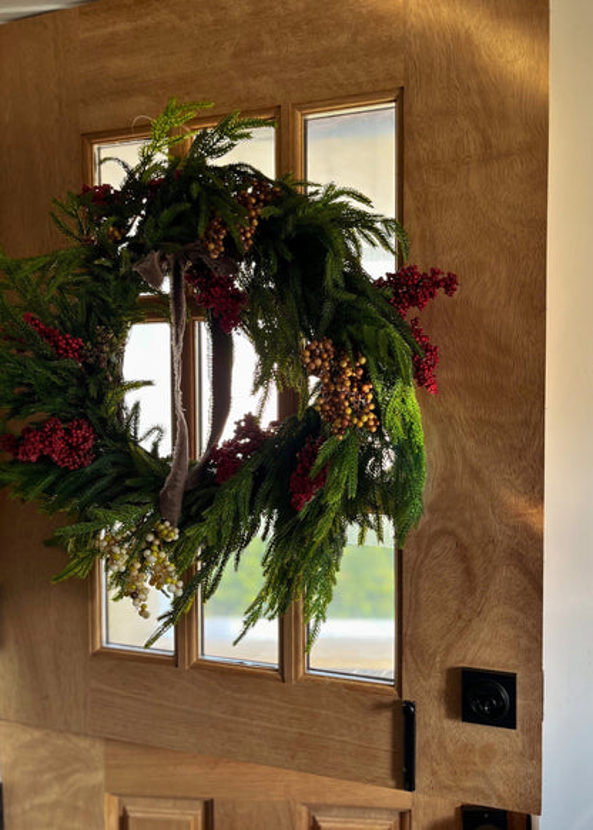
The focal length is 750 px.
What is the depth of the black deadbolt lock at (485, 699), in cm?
105.0
